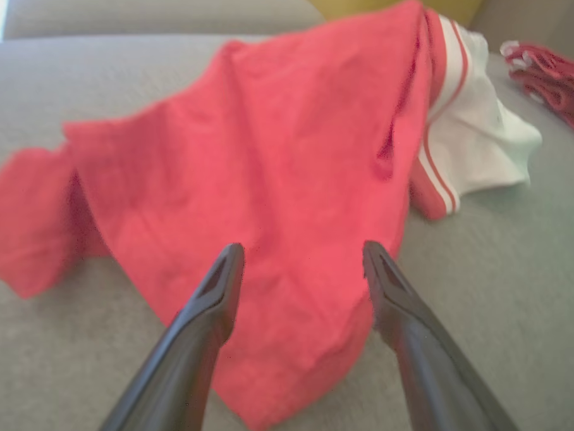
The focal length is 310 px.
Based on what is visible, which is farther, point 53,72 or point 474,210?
point 53,72

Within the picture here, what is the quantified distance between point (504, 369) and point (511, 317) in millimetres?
32

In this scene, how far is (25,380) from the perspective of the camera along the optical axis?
11.5 cm

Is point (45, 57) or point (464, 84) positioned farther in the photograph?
point (45, 57)

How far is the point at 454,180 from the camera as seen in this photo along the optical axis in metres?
0.215

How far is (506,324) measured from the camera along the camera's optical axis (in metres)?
0.170

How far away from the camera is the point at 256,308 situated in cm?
12.9

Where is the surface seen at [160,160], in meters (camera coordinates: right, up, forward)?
(-0.060, 0.026, 0.149)

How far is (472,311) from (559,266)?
96 mm

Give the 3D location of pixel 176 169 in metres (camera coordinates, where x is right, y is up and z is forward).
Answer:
(-0.053, 0.022, 0.152)

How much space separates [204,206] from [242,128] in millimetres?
54

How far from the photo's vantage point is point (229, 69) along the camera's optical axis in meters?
0.195

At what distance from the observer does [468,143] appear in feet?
0.670

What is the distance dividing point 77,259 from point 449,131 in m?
0.228

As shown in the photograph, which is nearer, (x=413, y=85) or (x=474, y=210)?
(x=413, y=85)

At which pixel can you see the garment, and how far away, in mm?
(276,142), 175 mm

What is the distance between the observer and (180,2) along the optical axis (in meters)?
0.508

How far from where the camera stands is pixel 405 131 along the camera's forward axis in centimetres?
15.8
